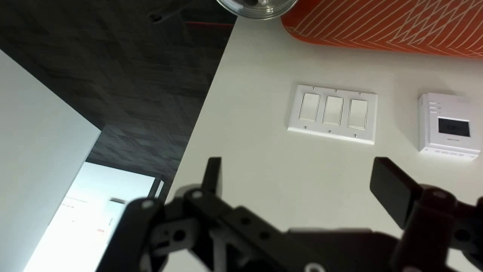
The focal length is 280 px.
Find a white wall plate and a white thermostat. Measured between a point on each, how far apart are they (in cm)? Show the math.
White wall plate: at (342, 132), depth: about 52.7 cm
White thermostat: at (452, 127), depth: about 48.9 cm
Offset in the image plane: about 18.0 cm
Depth offset = 52.7 - 48.9 = 3.8 cm
Straight-line distance = sqrt(offset in the image plane^2 + depth offset^2) = sqrt(18.0^2 + 3.8^2) = 18.4 cm
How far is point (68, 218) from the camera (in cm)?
452.2
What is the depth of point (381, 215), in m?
0.458
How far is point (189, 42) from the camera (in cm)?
201.4
